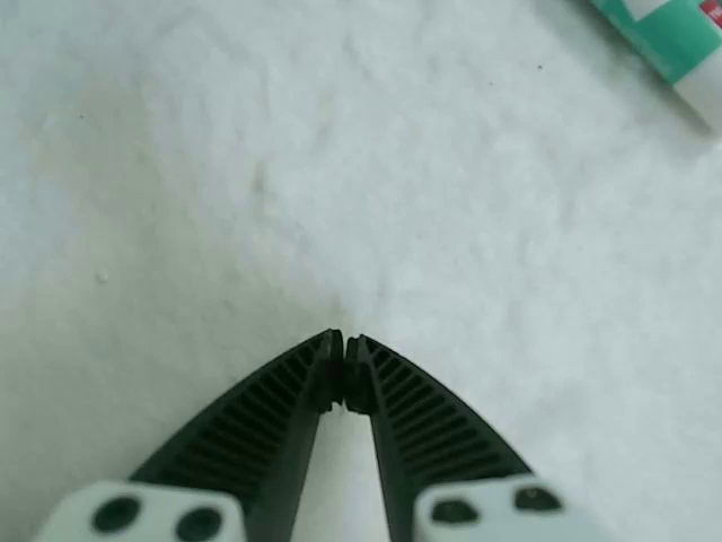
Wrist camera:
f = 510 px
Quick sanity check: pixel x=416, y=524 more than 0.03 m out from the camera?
yes

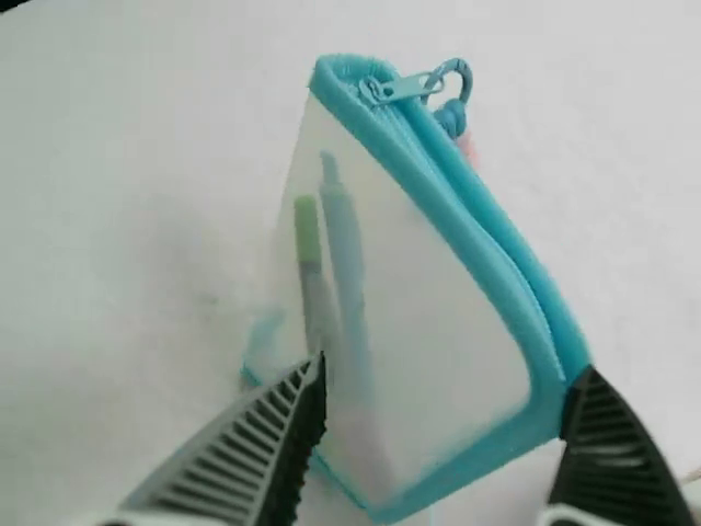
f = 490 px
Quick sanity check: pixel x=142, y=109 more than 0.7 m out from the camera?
no

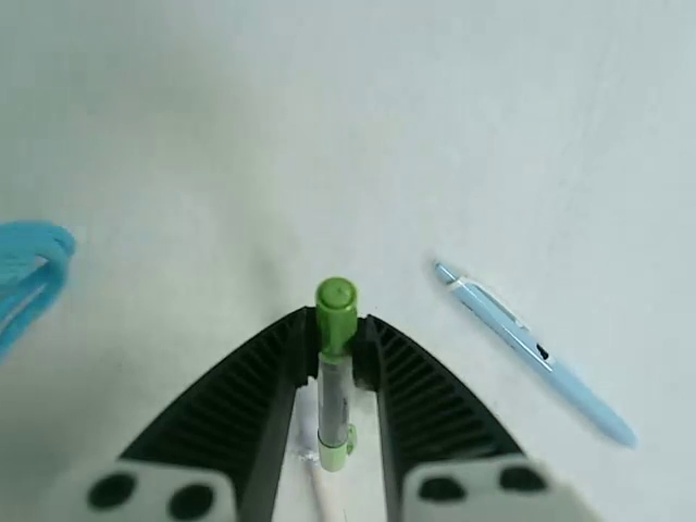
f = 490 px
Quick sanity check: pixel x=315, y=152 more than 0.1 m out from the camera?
yes

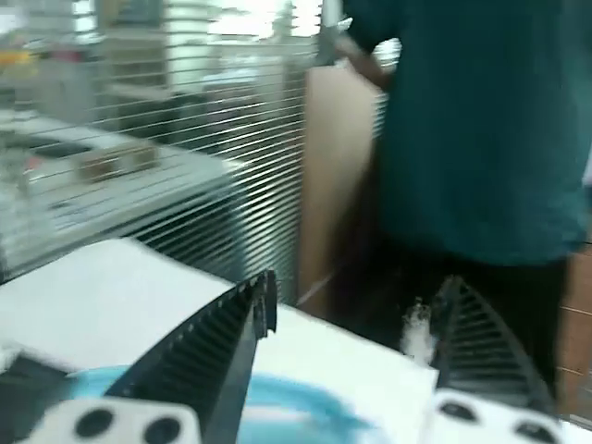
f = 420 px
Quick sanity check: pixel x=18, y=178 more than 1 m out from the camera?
no

